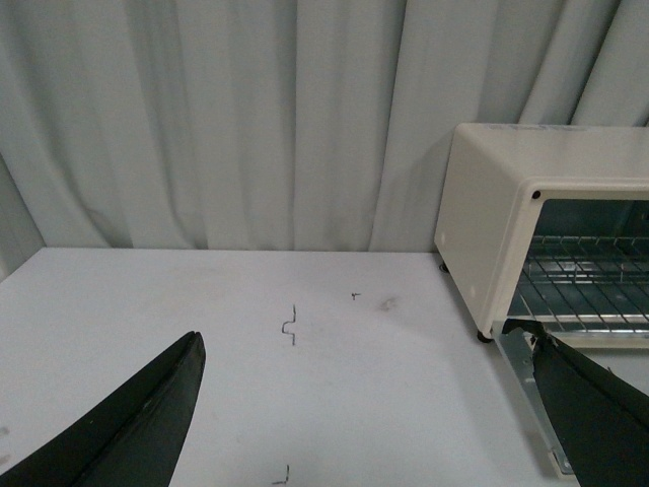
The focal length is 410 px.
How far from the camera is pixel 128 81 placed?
0.445m

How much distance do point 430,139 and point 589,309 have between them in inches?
10.39

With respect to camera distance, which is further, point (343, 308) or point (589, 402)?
point (343, 308)

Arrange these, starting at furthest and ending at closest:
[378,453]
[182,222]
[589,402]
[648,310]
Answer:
[182,222]
[648,310]
[378,453]
[589,402]

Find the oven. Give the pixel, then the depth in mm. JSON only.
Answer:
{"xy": [497, 203], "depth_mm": 390}

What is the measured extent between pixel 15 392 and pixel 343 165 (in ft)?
1.386

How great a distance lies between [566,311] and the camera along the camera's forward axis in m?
0.449

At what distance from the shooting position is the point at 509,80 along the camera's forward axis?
469mm

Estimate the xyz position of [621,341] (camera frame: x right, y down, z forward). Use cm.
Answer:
(28.1, 8.7, 38.0)

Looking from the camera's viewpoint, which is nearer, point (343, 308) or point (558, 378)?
point (558, 378)

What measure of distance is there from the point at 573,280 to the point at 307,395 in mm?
352

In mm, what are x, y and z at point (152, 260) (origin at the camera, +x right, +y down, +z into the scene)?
(-249, 16, 587)

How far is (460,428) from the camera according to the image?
0.367 metres

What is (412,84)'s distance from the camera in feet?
1.472

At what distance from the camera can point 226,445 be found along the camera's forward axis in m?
0.348

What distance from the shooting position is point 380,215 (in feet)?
1.815

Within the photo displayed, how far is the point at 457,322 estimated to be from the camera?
48.9cm

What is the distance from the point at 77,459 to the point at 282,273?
0.506 meters
